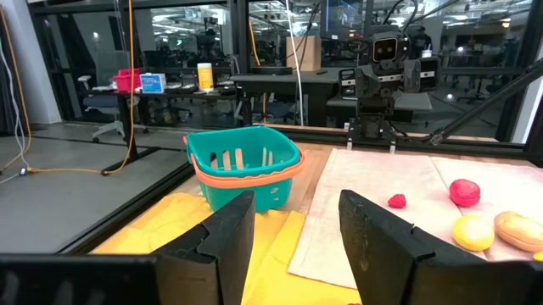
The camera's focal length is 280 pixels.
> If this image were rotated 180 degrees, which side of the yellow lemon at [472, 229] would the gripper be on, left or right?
right
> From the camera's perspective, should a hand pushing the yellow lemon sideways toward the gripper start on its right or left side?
right
